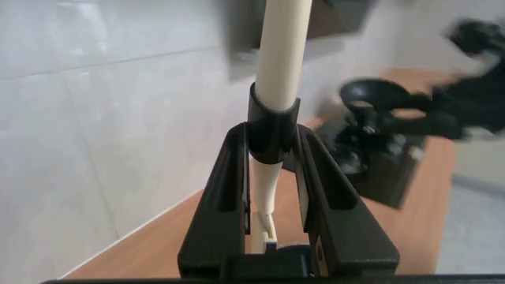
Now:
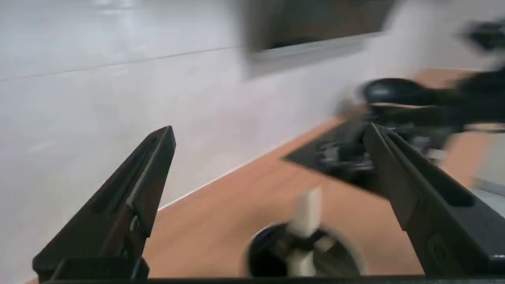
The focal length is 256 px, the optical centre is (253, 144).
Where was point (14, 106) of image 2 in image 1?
out of view
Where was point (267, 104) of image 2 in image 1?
hidden
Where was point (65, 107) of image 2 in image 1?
out of view
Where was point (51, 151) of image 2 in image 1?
out of view
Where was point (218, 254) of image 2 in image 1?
out of view
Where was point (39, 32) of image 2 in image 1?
out of view
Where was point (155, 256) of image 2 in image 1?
out of view
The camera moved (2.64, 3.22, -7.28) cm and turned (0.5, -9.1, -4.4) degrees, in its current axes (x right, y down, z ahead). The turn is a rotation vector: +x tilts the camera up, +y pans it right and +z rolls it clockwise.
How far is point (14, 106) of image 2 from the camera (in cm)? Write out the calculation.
Match in image 1: out of view, so can't triangulate
Estimated depth ≈ 46.6 cm
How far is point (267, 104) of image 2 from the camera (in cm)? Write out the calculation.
Match in image 1: hidden, so can't triangulate
Estimated depth ≈ 92.7 cm
